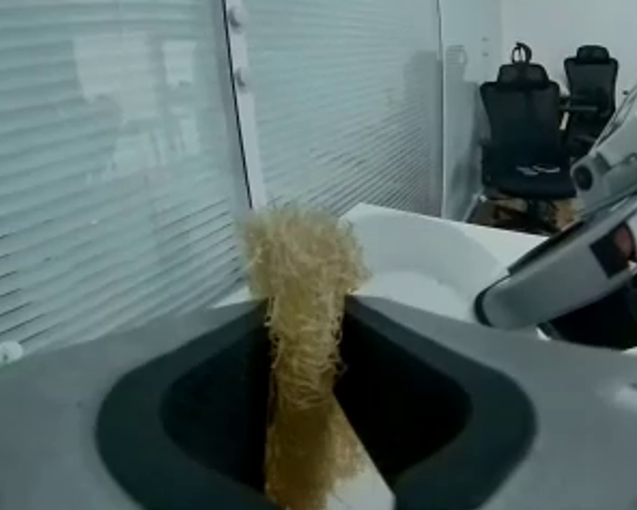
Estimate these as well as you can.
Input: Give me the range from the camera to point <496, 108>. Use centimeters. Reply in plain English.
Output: Point <496, 108> has a depth from the camera of 170.0 cm.
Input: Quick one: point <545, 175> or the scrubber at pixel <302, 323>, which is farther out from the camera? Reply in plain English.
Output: Given the scrubber at pixel <302, 323> and point <545, 175>, the farther one from the lens is point <545, 175>.
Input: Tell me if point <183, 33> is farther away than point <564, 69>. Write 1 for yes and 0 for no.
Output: 0
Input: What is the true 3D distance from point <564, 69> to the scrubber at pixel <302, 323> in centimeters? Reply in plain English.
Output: The 3D distance between point <564, 69> and the scrubber at pixel <302, 323> comes to 342.0 cm.
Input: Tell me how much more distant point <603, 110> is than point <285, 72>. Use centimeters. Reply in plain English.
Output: How much farther point <603, 110> is than point <285, 72> from the camera: 148.9 cm.
